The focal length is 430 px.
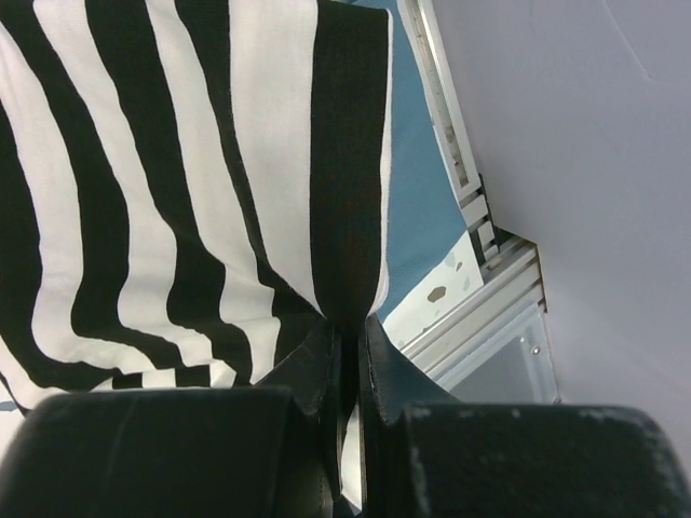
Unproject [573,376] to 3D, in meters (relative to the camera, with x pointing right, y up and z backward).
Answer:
(0.248, -0.125, -0.476)

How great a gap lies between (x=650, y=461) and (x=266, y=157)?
0.132m

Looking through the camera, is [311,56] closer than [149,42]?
Yes

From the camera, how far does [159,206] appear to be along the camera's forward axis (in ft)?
0.621

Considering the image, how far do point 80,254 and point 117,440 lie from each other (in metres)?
0.195

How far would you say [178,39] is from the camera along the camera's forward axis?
0.154 meters

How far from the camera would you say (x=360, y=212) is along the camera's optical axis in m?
0.131

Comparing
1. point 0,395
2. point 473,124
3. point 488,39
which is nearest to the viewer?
point 0,395

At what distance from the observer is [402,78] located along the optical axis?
265 mm

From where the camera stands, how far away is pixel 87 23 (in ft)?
0.502

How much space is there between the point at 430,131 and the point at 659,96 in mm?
127

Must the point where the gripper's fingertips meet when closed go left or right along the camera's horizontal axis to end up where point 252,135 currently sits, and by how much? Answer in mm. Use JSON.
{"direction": "left", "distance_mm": 33}

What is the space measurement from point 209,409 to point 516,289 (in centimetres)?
41.3

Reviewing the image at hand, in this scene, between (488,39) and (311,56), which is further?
(488,39)

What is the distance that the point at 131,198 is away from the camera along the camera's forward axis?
0.187 meters

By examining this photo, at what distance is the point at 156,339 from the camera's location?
212 millimetres

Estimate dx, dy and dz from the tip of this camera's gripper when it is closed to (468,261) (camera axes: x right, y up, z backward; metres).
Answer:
(0.099, 0.021, -0.217)

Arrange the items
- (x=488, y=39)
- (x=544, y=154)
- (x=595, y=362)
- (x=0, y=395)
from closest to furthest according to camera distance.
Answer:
(x=0, y=395) < (x=488, y=39) < (x=544, y=154) < (x=595, y=362)

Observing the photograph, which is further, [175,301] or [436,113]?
[436,113]

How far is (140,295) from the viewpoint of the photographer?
0.205m

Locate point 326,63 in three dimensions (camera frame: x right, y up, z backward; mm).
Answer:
(-8, 60, -124)

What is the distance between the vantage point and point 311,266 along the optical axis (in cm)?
13.8

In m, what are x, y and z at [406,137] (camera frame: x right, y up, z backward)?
(0.033, 0.082, -0.271)

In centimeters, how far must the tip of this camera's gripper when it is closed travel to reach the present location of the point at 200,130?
9.6

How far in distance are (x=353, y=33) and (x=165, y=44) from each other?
80mm

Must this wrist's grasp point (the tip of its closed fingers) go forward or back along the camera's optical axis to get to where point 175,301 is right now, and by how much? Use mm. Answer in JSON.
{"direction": "forward", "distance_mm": 58}

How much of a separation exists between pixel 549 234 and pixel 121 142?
318 mm
